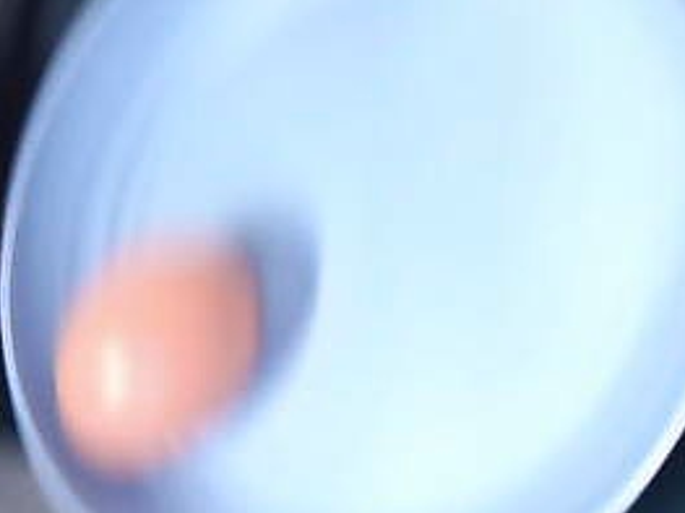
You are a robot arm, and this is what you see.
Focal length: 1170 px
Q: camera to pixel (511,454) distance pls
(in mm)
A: approximately 264 mm
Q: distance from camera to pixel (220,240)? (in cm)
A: approximately 31.9 cm
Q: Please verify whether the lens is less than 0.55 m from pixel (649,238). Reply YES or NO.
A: YES
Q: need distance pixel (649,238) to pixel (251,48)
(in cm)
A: approximately 12.4 cm
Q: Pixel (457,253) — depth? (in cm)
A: approximately 28.3 cm
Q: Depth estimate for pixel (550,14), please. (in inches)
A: approximately 10.9 in
